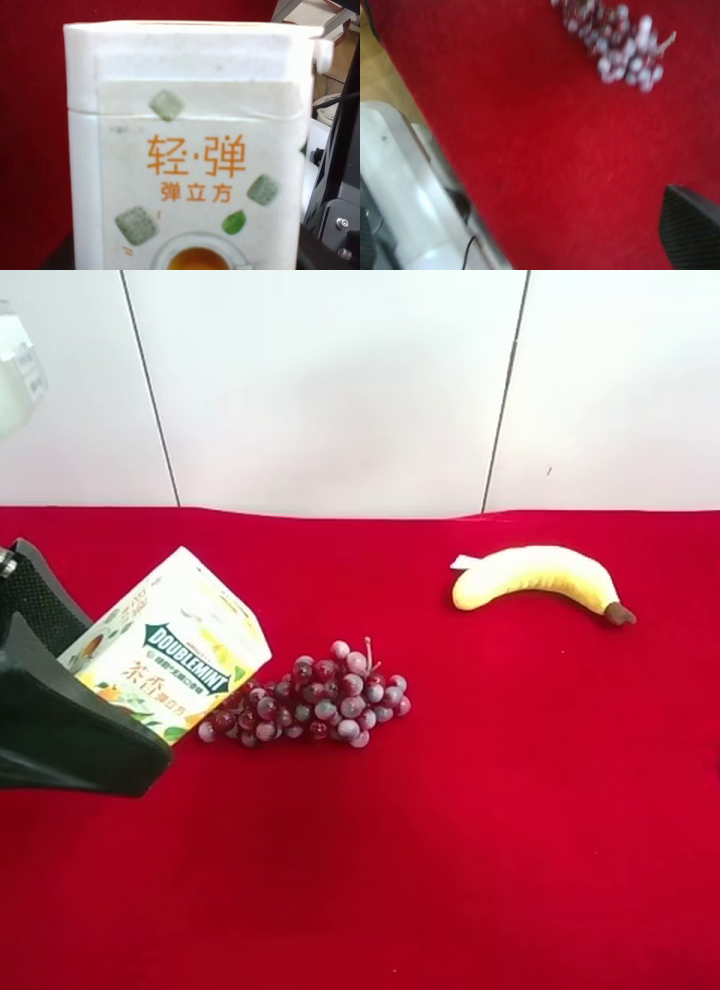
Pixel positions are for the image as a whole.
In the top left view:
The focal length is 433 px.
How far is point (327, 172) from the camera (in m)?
0.508
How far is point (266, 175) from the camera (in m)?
0.075
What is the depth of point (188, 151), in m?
0.074
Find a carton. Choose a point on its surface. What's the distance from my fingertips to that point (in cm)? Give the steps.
Where the fingertips would meet: at (184, 243), depth ≈ 12.0 cm
Carton: at (189, 148), depth ≈ 7.4 cm
Ahead = object depth − fingertip depth = 7.4 − 12.0 = -4.6 cm
Right of the fingertips ≈ 0.0 cm
Down from the fingertips ≈ -2.7 cm
Straight-line distance = √(ahead² + right² + down²) = √((-4.6)² + 0.0² + (-2.7)²) = 5.3 cm
